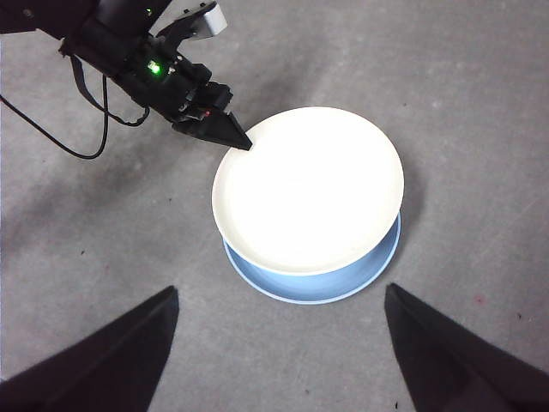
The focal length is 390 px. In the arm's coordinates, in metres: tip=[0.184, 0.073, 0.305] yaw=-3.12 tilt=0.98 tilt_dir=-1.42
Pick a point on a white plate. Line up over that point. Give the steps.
White plate: at (309, 190)
Spot straight below the gripper: (336, 409)
Offset right in the image ≈ -0.011 m
Offset up in the image ≈ 0.213 m
Image right, in the arm's axes = (cos(yaw), sin(yaw)) = (cos(-3.12), sin(-3.12)) = (-1.000, -0.022)
Image up, in the arm's axes = (-sin(yaw), cos(yaw)) = (0.022, -1.000)
Move = offset right × image right + offset up × image up = -0.011 × (-1.000, -0.022) + 0.213 × (0.022, -1.000) = (0.016, -0.213) m
Goal = tip + move = (0.184, 0.073) + (0.016, -0.213) = (0.200, -0.140) m
Distance to move = √(0.016² + (-0.213)²) = 0.214 m
Already lined up (within 0.02 m)? 0.214 ≥ 0.02, so no
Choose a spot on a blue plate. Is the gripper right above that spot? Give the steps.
Blue plate: at (343, 278)
Spot straight below the gripper: (336, 409)
Offset right in the image ≈ 0.018 m
Offset up in the image ≈ 0.121 m
Image right, in the arm's axes = (cos(yaw), sin(yaw)) = (cos(-3.12), sin(-3.12)) = (-1.000, -0.022)
Image up, in the arm's axes = (-sin(yaw), cos(yaw)) = (0.022, -1.000)
Move = offset right × image right + offset up × image up = 0.018 × (-1.000, -0.022) + 0.121 × (0.022, -1.000) = (-0.015, -0.121) m
Goal = tip + move = (0.184, 0.073) + (-0.015, -0.121) = (0.169, -0.048) m
Distance to move = √((-0.015)² + (-0.121)²) = 0.122 m
Lined up (within 0.02 m)? 0.122 ≥ 0.02, so no
